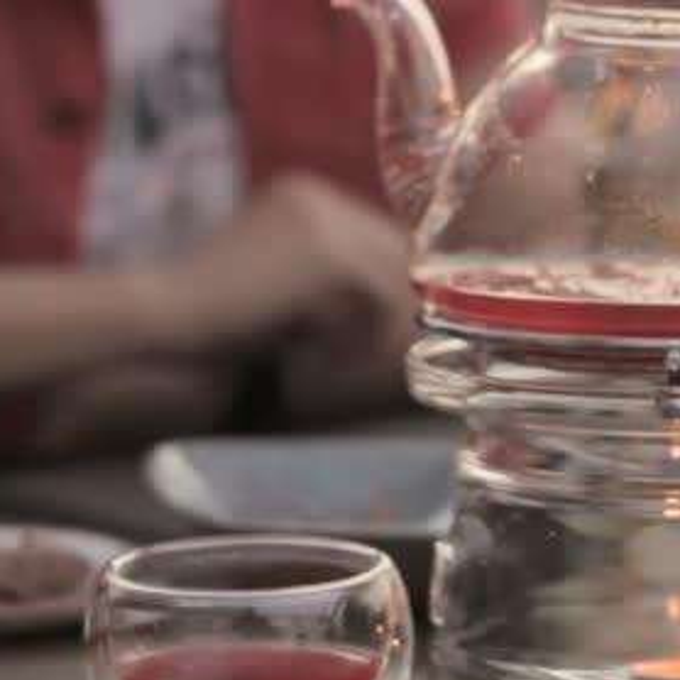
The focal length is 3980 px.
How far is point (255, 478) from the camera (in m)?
1.514
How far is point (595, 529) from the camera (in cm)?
119.4
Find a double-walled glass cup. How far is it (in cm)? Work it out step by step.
Pixel: (250, 661)
Opposite edges: (89, 668), (412, 654)
Span in the image = sqrt((412 - 89)**2 + (668 - 654)**2) = 323 px
Actual span ~ 9.3 cm
Distance from the camera = focal length * actual span / span in the image = 3980 * 9.3 / 323 = 114.6 cm
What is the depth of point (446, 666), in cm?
121.8
